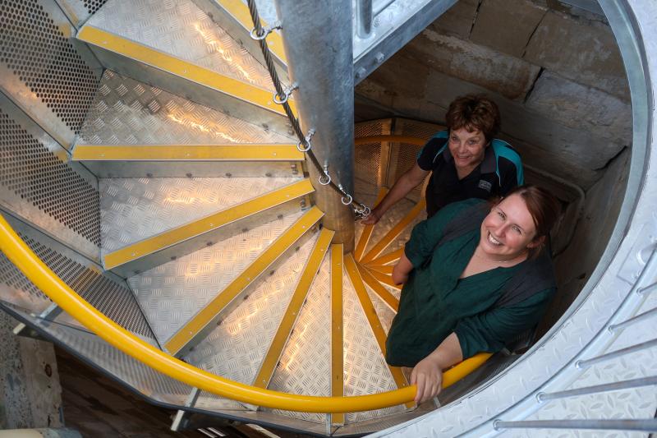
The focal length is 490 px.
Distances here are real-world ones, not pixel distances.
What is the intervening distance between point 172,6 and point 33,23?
0.85 m

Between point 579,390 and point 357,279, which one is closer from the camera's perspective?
point 579,390

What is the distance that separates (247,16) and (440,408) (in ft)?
7.41

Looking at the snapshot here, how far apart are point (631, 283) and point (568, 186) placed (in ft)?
9.55

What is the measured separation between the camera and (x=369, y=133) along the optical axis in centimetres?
510

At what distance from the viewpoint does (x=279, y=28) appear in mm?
1731

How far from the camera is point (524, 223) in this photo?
2.18 m

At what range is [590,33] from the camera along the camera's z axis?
9.84ft

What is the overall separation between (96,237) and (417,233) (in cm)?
203

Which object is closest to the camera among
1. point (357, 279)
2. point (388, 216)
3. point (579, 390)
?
point (579, 390)

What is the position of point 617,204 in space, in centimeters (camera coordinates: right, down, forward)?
(191, -10, 327)

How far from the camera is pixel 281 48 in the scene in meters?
2.68

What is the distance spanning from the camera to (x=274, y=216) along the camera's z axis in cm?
348

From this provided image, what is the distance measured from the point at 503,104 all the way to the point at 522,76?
14.5 inches

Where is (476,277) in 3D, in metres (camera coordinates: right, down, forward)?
(0.73, 0.29, 2.43)

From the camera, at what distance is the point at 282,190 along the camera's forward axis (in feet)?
10.7

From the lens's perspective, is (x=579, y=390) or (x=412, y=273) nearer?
(x=579, y=390)

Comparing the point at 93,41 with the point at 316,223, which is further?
the point at 316,223

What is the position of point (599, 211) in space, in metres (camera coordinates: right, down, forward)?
(2.04, -0.06, 3.72)

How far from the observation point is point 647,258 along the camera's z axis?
1.75 m

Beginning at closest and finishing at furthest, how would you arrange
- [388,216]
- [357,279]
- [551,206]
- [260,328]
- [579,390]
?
1. [579,390]
2. [551,206]
3. [260,328]
4. [357,279]
5. [388,216]

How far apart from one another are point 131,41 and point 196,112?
1.93ft

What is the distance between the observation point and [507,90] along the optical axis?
3.68 m
